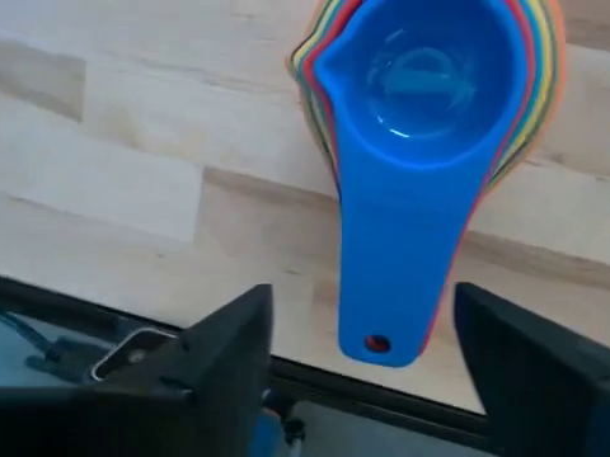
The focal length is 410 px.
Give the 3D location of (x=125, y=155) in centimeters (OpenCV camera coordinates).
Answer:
(-9.5, -3.9, 22.3)

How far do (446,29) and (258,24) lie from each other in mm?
105

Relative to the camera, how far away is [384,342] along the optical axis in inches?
6.04

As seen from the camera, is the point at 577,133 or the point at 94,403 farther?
the point at 577,133

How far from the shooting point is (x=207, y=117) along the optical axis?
208 millimetres

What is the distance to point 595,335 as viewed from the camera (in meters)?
0.192

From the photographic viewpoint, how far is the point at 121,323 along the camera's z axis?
244 mm

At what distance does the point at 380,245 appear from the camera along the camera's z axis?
5.25 inches

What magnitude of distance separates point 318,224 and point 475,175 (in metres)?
0.100

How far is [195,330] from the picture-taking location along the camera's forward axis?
3.00 inches

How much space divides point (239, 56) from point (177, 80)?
3.4 cm

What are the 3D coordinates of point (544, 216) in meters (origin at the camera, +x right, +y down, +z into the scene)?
(0.112, -0.006, 0.185)

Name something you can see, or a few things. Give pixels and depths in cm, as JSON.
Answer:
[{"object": "measuring cups", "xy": [423, 76], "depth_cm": 12.6}]

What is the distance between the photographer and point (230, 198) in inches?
8.49

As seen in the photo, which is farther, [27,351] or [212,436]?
[27,351]

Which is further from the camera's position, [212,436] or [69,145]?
[69,145]

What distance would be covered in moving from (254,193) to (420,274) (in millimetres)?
106

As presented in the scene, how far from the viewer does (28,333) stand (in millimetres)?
239
